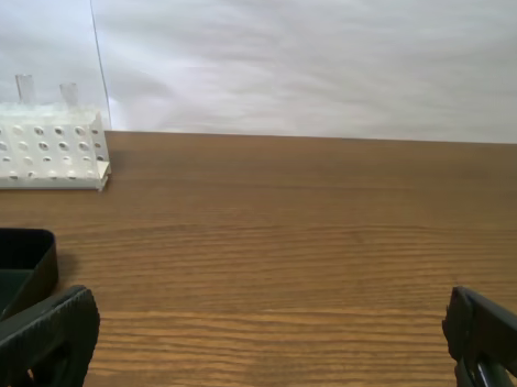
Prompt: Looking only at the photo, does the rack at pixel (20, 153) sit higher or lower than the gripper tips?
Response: Higher.

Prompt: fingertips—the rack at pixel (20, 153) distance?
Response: ~43.7 cm.

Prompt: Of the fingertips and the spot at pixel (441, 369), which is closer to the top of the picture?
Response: The fingertips.

